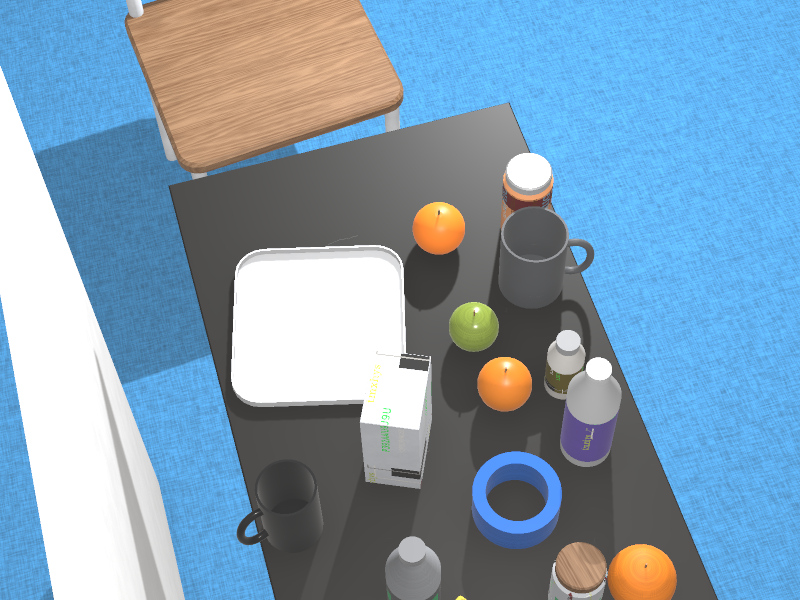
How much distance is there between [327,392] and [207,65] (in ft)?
3.582

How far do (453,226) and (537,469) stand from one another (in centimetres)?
36.4

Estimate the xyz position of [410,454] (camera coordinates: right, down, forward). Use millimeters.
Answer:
(12, 184, 1801)

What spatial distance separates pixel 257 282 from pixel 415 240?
0.224 meters

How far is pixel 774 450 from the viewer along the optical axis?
2.911m

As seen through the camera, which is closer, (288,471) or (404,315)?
(288,471)

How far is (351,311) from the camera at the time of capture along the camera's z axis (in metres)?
2.016

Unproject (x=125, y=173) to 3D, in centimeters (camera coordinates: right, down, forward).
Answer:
(-59.7, -27.5, 329.4)

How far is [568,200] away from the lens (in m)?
3.229

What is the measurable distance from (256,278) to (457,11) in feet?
5.369

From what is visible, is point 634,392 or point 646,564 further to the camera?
point 634,392

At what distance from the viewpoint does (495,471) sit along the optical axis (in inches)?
72.54

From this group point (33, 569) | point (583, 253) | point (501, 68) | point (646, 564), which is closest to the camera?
point (646, 564)

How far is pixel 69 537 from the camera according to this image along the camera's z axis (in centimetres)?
135.3

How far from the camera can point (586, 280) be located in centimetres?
312.3

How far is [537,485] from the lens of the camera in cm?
187.0

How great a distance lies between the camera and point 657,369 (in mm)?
3010
